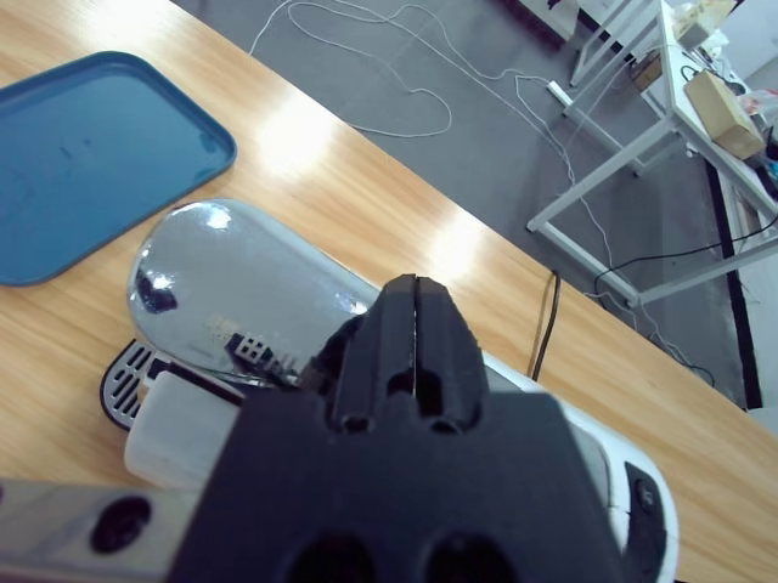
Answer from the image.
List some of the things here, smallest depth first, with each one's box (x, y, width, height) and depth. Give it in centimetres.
- blue tray: [0, 52, 237, 233], 31.2 cm
- cardboard box: [684, 72, 82, 88], 117.1 cm
- white table: [526, 0, 252, 306], 117.7 cm
- cardboard box: [631, 51, 32, 41], 316.6 cm

